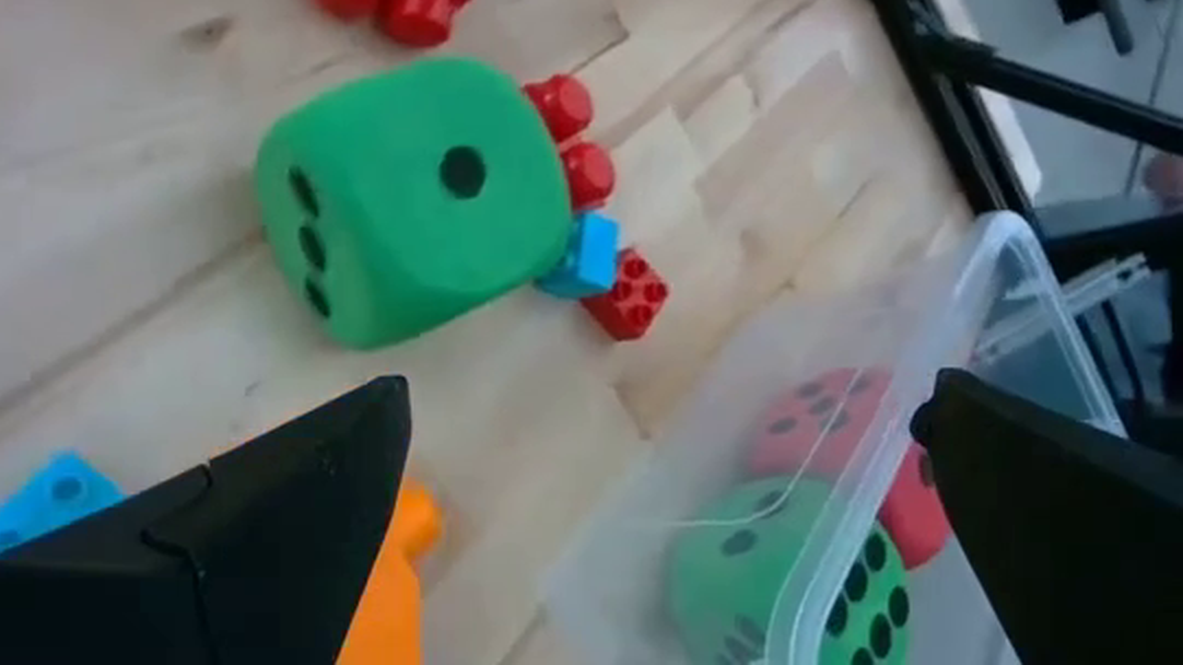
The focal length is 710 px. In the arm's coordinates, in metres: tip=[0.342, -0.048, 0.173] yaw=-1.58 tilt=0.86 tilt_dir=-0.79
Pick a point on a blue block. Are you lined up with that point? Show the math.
Blue block: at (66, 491)
Where the gripper would land if it went straight down: (300, 422)
Offset right in the picture ≈ -0.066 m
Offset up in the picture ≈ -0.021 m
Picture right, in the arm's axes = (cos(yaw), sin(yaw)) = (cos(-1.58), sin(-1.58)) = (-0.009, -1.000)
Picture up, in the arm's axes = (-sin(yaw), cos(yaw)) = (1.000, -0.009)
Move = offset right * picture right + offset up * picture up = -0.066 * (-0.009, -1.000) + (-0.021) * (1.000, -0.009) = (-0.020, 0.066) m
New position = tip + move = (0.342, -0.048) + (-0.020, 0.066) = (0.322, 0.018) m
Distance to move = sqrt((-0.020)^2 + 0.066^2) = 0.069 m
Lined up (within 0.02 m)? 0.069 >= 0.02, so no
